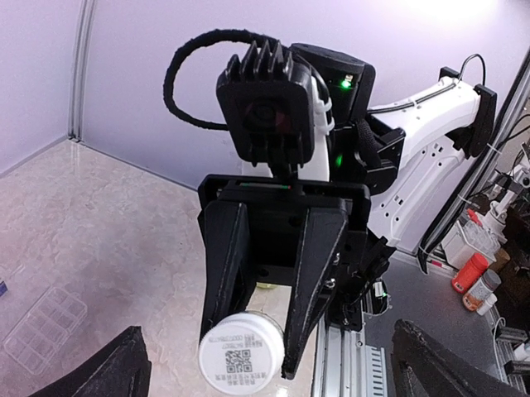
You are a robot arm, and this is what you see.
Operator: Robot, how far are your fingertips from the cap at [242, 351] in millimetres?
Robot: Roughly 15 millimetres
